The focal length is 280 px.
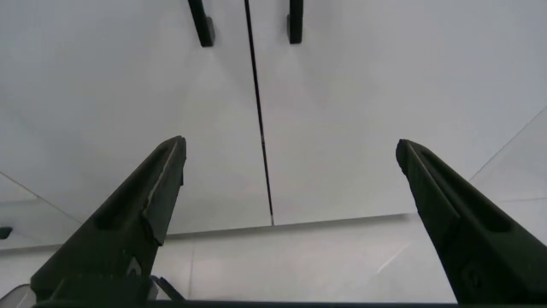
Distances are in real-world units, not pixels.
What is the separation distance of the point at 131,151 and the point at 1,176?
21.3 cm

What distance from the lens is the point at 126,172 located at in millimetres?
423

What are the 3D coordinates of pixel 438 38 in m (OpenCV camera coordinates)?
(0.166, -0.117, 0.278)

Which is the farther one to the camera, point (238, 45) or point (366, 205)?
point (366, 205)

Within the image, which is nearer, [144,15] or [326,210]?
[144,15]

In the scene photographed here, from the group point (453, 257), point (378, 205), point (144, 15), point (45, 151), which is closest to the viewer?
point (453, 257)

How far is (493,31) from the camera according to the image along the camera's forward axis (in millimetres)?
277

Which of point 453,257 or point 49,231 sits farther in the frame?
point 49,231

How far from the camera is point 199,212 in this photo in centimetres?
54.1

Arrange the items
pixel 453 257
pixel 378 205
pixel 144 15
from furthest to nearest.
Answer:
pixel 378 205 → pixel 144 15 → pixel 453 257

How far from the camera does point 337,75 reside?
308 millimetres

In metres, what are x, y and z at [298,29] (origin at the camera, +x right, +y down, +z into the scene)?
(0.022, -0.108, 0.240)

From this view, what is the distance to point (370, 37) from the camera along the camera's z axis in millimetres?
273

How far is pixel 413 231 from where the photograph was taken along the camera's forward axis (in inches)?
24.94

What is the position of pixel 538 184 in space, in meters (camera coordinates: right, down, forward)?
(0.550, 0.063, 0.572)

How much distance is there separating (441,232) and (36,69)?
0.362m

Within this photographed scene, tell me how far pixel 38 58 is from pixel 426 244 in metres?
0.733

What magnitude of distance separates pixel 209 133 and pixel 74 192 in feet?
0.931

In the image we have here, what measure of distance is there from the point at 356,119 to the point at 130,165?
330mm

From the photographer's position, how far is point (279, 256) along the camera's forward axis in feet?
2.035

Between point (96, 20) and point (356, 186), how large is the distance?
0.429 metres

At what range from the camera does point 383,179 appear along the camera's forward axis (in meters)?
0.474

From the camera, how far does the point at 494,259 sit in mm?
70
